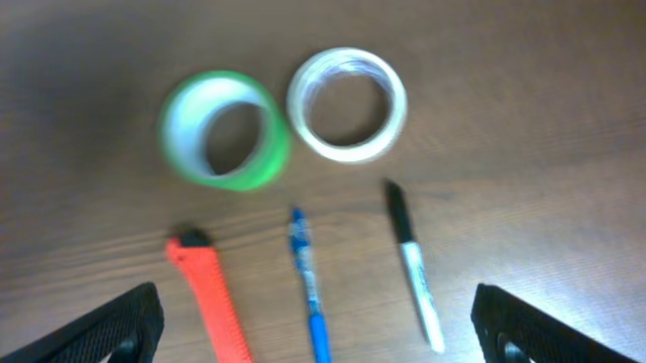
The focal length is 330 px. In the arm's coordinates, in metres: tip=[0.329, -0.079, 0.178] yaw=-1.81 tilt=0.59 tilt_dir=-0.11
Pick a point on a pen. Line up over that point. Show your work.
Pen: pixel (409, 246)
Going straight down, the gripper lands at: (340, 255)
Error right in the picture: about 0.056 m
Error up in the picture: about 0.008 m
Picture right, in the arm's axes = (cos(yaw), sin(yaw)) = (cos(-1.81), sin(-1.81)) = (-0.237, -0.972)
Picture up, in the arm's axes = (-sin(yaw), cos(yaw)) = (0.972, -0.237)
Move = error right * picture right + error up * picture up = 0.056 * (-0.237, -0.972) + 0.008 * (0.972, -0.237) = (-0.005, -0.056) m
Target = tip + move = (0.329, -0.079) + (-0.005, -0.056) = (0.324, -0.135) m
Distance to move = sqrt((-0.005)^2 + (-0.056)^2) = 0.056 m
Lined up before the move (within 0.02 m)? 0.056 >= 0.02, so no
